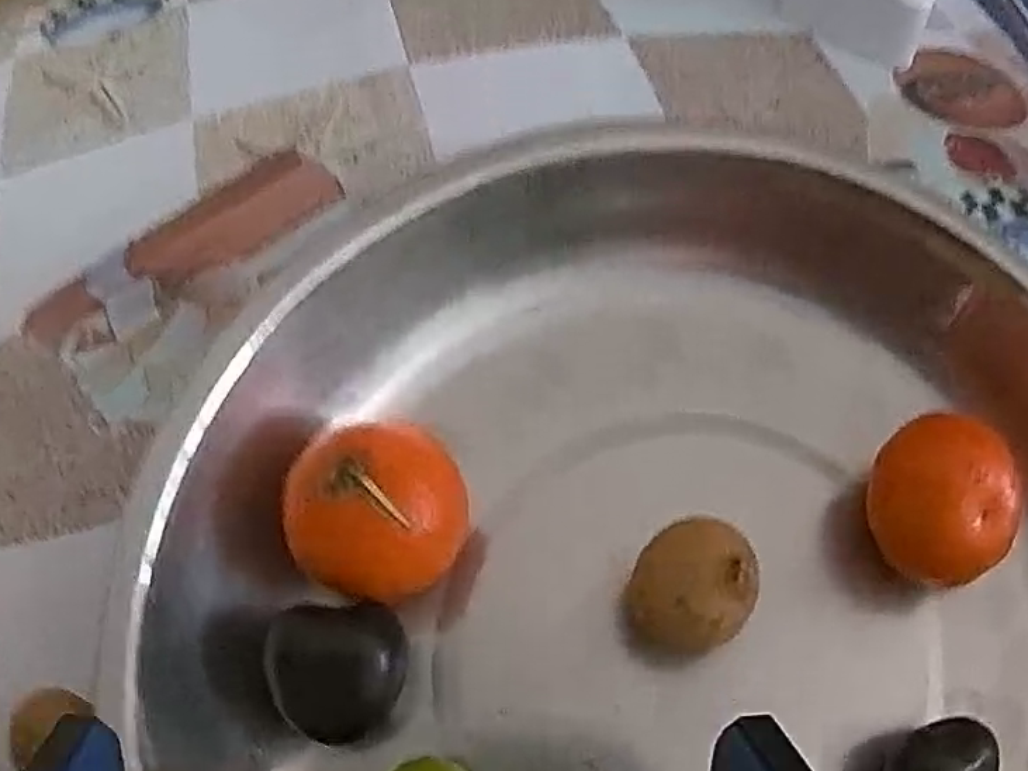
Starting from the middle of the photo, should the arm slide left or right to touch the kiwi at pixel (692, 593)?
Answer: right
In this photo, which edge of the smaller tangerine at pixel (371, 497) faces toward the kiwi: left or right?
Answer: right
